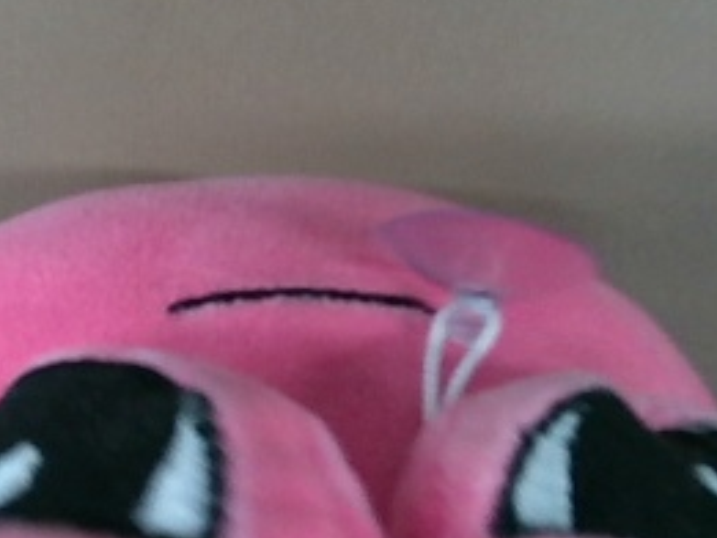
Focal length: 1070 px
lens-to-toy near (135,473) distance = 102 mm
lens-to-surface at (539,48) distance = 229 mm
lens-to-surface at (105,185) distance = 226 mm
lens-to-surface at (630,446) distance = 126 mm
